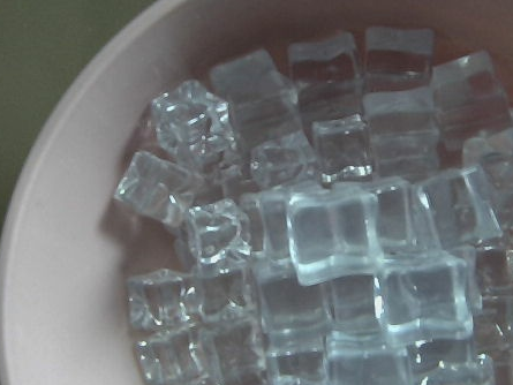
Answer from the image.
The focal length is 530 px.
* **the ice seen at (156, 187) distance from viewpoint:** 173 millimeters.
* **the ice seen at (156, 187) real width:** 23 millimeters.
